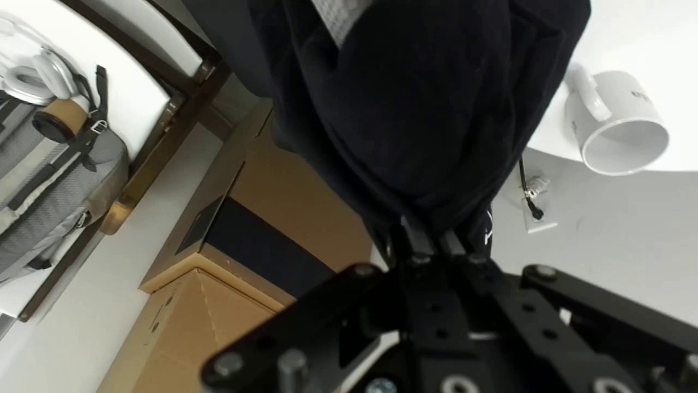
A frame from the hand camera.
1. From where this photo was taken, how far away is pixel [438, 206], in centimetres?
Close to 15.5 centimetres.
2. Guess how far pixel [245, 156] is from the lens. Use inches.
Roughly 46.8 inches from the viewpoint.
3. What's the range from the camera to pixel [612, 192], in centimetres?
It's 93.2 centimetres away.
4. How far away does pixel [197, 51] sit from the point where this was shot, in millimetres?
Roughly 993 millimetres from the viewpoint.
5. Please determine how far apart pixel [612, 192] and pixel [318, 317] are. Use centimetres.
My estimate is 103.9 centimetres.
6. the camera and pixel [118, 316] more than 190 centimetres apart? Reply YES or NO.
NO
